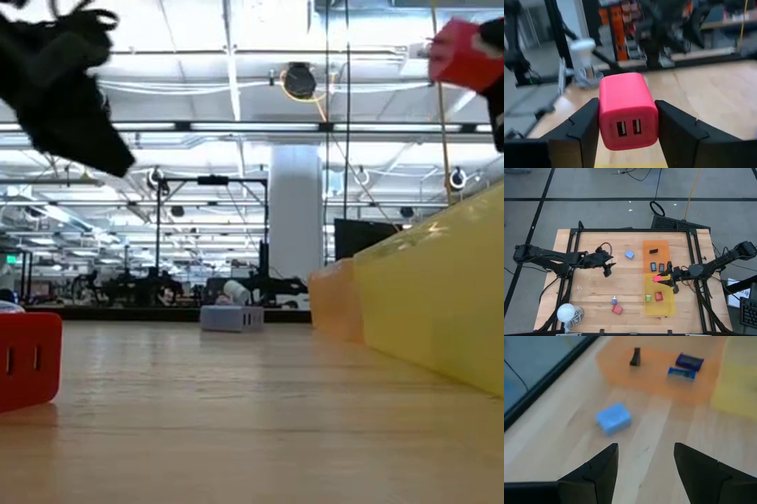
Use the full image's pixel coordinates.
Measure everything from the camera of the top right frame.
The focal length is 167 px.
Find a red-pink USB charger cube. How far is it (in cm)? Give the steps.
Position in the image: (627, 111)
Opposite edges: (598, 114), (656, 108)
Span in the image = √((656 − 598)² + (114 − 108)²) = 58 px
Physical span ≈ 2.9 cm
Distance from the camera = focal length × physical span / span in the image = 167 × 2.9 / 58 = 8.3 cm
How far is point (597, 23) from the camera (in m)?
3.56
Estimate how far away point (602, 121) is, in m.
0.08
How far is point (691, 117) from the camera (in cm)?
7.6
